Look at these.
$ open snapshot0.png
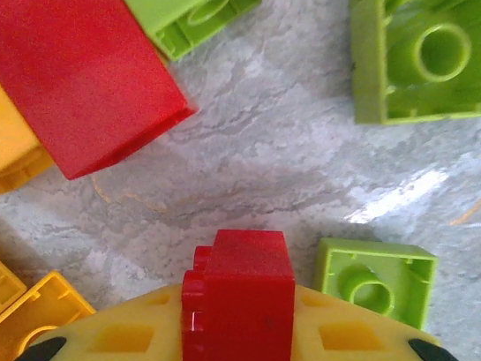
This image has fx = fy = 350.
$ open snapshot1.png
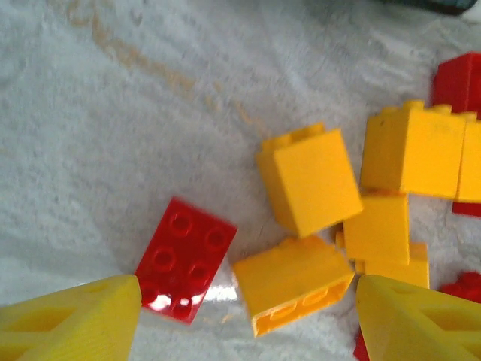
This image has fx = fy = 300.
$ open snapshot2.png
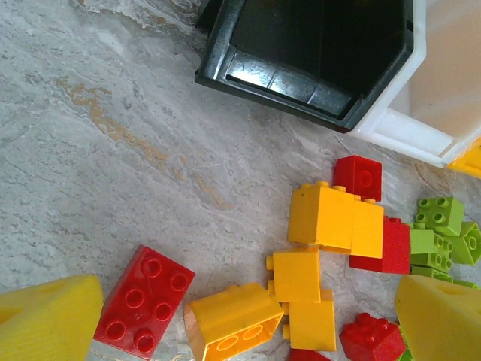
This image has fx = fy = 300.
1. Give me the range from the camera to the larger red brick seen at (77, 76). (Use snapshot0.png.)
7.1 cm
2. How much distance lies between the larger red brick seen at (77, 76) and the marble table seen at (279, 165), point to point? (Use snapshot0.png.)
6.1 cm
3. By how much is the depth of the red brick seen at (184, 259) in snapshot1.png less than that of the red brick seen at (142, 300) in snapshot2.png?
2.0 cm
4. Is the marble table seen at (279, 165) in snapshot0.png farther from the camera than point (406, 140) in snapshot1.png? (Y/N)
N
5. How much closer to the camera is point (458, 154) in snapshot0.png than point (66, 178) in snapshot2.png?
4.8 cm
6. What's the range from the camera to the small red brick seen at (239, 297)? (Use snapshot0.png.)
6.9 cm
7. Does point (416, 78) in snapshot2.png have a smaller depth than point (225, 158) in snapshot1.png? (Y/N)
N
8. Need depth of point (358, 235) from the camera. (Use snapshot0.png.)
11.1 cm
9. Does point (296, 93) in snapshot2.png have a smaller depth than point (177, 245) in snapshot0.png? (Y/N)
N
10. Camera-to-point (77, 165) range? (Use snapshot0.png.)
7.5 cm
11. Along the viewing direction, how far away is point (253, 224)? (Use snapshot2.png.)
20.4 cm
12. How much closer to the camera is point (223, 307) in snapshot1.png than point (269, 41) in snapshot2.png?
7.7 cm
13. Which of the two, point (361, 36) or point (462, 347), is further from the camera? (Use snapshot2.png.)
Point (361, 36)
